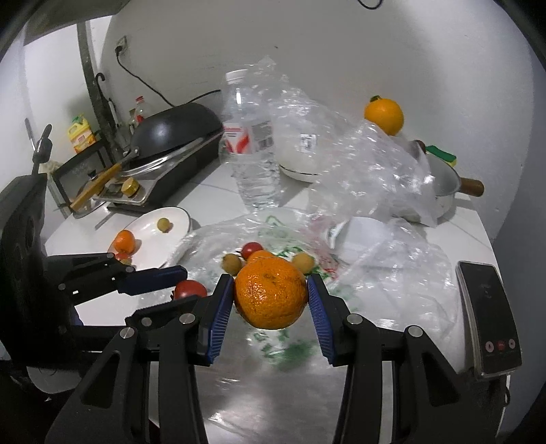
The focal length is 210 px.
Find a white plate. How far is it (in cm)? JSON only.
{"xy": [156, 245], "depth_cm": 32.1}
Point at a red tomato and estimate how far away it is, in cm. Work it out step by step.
Pixel: (251, 247)
Edges: (241, 254), (259, 243)
Size in the image = sqrt((259 - 241)**2 + (254 - 243)**2) = 21 px
Actual size ~ 2.6 cm
Depth = focal length * actual size / size in the image = 210 * 2.6 / 21 = 26.0 cm
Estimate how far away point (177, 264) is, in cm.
23.9
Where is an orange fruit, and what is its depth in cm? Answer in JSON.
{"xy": [270, 287], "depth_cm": 10.6}
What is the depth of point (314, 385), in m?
0.143
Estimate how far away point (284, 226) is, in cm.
27.6
